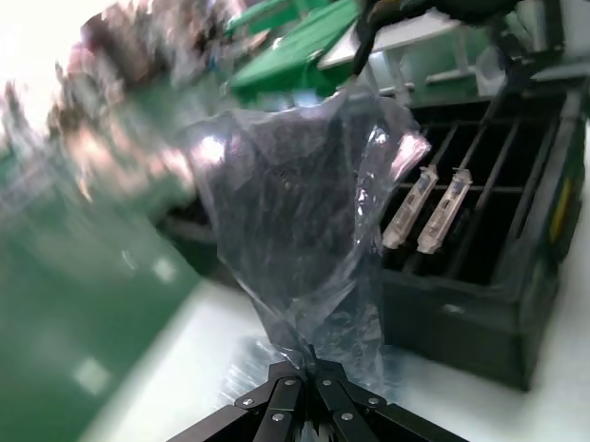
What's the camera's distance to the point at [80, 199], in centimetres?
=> 377.5 cm or so.
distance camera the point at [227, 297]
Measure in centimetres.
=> Roughly 65.9 cm from the viewpoint.
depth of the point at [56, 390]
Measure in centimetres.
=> It's roughly 201.0 cm from the lens.
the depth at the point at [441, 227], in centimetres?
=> 36.4 cm.
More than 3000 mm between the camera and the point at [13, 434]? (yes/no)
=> no
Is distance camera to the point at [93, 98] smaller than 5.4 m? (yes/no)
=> yes
